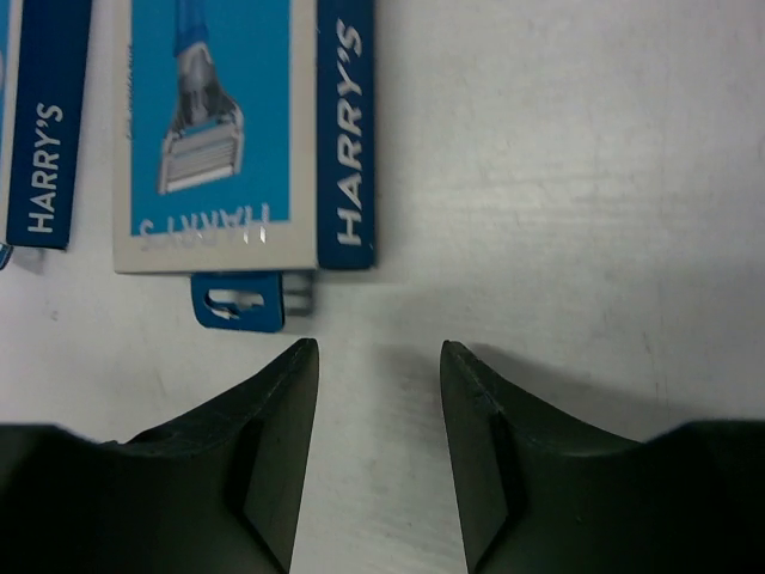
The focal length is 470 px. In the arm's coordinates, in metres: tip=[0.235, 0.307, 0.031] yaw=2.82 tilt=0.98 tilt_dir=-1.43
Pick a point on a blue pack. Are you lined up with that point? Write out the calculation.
Blue pack: pixel (43, 32)
Spot straight below the gripper: (407, 336)
Gap right in the picture: about -0.214 m
Gap up in the picture: about 0.153 m
Picture right, in the arm's axes = (cos(yaw), sin(yaw)) = (cos(2.82), sin(2.82)) = (-0.949, 0.316)
Picture up, in the arm's axes = (-sin(yaw), cos(yaw)) = (-0.316, -0.949)
Move = gap right * picture right + gap up * picture up = -0.214 * (-0.949, 0.316) + 0.153 * (-0.316, -0.949) = (0.155, -0.213) m
Target = tip + move = (0.235, 0.307) + (0.155, -0.213) = (0.390, 0.094) m
Length of the move = sqrt(0.155^2 + (-0.213)^2) = 0.263 m
Lined up (within 0.02 m)? 0.263 >= 0.02, so no
